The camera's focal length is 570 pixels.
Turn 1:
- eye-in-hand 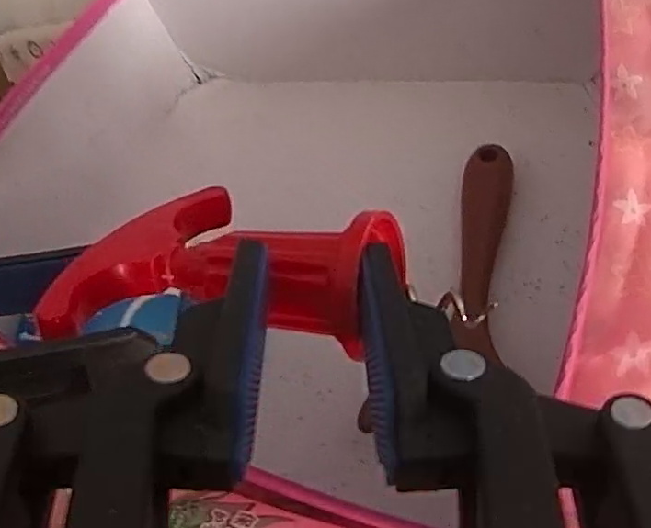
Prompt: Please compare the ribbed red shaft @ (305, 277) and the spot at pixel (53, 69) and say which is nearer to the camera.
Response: ribbed red shaft @ (305, 277)

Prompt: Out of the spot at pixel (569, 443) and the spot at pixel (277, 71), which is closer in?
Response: spot at pixel (569, 443)

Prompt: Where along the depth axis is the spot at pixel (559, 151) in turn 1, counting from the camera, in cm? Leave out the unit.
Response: 25.7

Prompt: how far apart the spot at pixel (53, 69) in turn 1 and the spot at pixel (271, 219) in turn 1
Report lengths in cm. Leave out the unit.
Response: 15.8

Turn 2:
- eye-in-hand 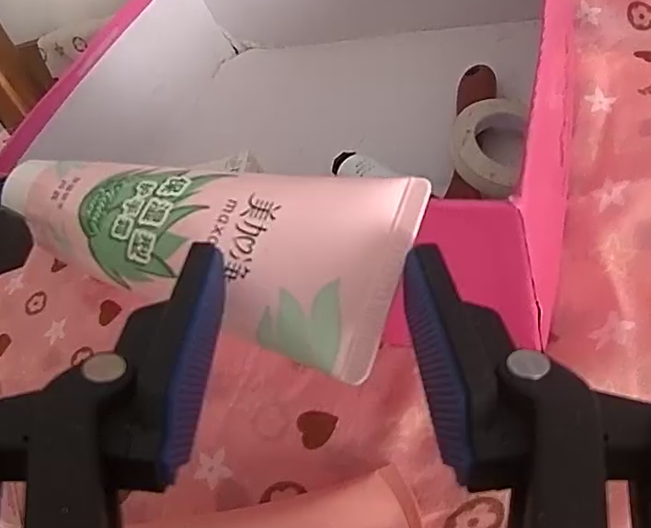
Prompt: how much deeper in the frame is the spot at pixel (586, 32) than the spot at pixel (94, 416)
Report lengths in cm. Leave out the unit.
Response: 24.4

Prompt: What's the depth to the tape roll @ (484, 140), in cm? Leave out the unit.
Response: 28.4

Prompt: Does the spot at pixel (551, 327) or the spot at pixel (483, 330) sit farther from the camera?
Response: spot at pixel (551, 327)

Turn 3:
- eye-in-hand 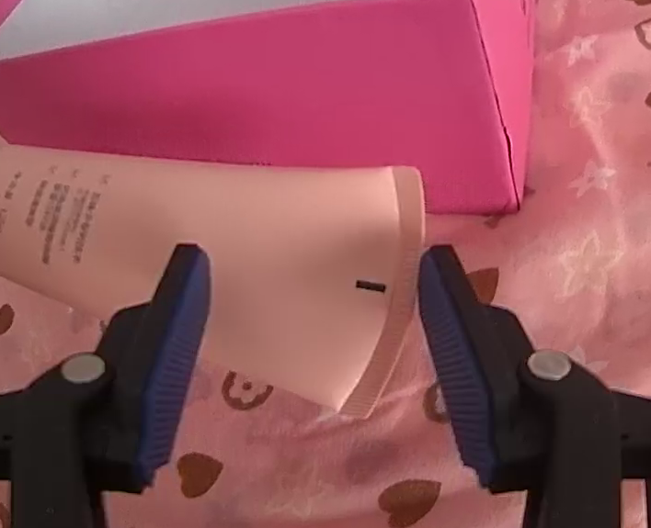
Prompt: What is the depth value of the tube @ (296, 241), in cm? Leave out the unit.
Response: 13.5

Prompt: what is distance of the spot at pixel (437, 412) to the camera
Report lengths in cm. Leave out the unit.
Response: 18.2

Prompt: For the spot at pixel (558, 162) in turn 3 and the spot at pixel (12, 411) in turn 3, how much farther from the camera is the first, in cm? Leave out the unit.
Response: 13.4

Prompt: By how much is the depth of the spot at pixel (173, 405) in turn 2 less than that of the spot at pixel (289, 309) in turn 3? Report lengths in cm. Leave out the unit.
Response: 5.4

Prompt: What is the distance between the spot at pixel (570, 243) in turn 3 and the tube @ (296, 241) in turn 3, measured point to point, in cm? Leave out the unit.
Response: 10.5

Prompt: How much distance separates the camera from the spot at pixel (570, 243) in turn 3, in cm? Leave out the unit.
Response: 18.6

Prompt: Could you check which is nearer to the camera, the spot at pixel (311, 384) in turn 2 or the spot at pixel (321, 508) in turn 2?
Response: spot at pixel (321, 508) in turn 2

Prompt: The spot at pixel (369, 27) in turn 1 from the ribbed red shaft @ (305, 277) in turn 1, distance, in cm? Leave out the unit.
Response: 21.5

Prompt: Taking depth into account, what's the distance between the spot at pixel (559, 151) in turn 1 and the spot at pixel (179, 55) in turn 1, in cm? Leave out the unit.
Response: 27.0

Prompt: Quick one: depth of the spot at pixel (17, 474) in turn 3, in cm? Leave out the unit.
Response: 6.1

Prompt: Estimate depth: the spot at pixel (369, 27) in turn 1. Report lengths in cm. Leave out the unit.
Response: 29.6

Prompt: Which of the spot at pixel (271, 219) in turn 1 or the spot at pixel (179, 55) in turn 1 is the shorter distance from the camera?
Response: spot at pixel (271, 219) in turn 1

